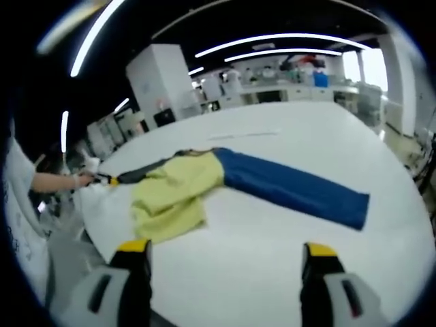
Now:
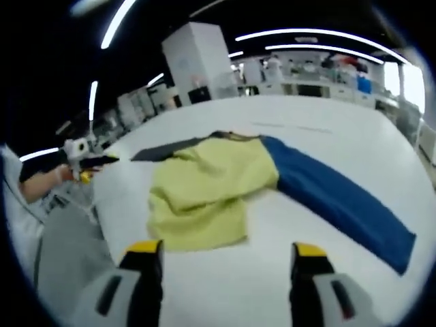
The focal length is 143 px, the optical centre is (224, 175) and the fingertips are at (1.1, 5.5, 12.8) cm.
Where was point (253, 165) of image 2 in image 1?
[204, 172]
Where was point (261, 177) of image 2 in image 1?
[211, 180]
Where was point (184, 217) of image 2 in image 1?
[157, 217]
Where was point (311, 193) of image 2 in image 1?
[250, 183]
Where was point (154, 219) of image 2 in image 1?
[137, 224]
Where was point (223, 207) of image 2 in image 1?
[185, 206]
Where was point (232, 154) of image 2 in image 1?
[190, 167]
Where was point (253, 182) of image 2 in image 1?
[205, 184]
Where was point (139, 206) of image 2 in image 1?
[125, 218]
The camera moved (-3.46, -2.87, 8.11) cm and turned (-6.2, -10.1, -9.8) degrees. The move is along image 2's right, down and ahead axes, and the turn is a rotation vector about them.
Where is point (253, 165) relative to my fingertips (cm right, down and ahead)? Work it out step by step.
Same point in image 1: (204, 172)
Lens distortion: small
With the camera's turn undone = (204, 172) rotated by (6.2, 10.1, 9.8) degrees = (231, 155)
Parallax in x = 231 - 253 = -22 px
Pixels from centre = 231 - 224 = 7 px
Depth = (focal length × move right - pixels from centre × move ahead) / parallax = (143 × (-3.46) - 7 × 8.11) / (-22) = (-494.78 - 56.77) / (-22) = -551.55 / (-22) = 25.1 cm
Right of the camera = (x - centre x) × depth / focal length = (253 - 224) × 25.1 / 143 = 5.1 cm
Down from the camera = (y - centre y) × depth / focal length = (165 - 175) × 25.1 / 143 = -1.8 cm
Offset = (right, down, depth) - fingertips = (5.1, -1.8, 25.1) - (1.1, 5.5, 12.8) = (4.0, -7.3, 12.3) cm
Would the fingertips close on that exact spot? no
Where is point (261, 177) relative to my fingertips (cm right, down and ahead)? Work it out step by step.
Same point in image 1: (211, 180)
Lens distortion: small
With the camera's turn undone = (211, 180) rotated by (6.2, 10.1, 9.8) degrees = (237, 164)
Parallax in x = 237 - 261 = -24 px
Pixels from centre = 237 - 224 = 13 px
Depth = (focal length × move right - pixels from centre × move ahead) / parallax = (143 × (-3.46) - 13 × 8.11) / (-24) = (-494.78 - 105.43) / (-24) = -600.21 / (-24) = 25.0 cm
Right of the camera = (x - centre x) × depth / focal length = (261 - 224) × 25.0 / 143 = 6.5 cm
Down from the camera = (y - centre y) × depth / focal length = (177 - 175) × 25.0 / 143 = 0.3 cm
Offset = (right, down, depth) - fingertips = (6.5, 0.3, 25.0) - (1.1, 5.5, 12.8) = (5.4, -5.2, 12.2) cm
Would the fingertips close on that exact spot? no
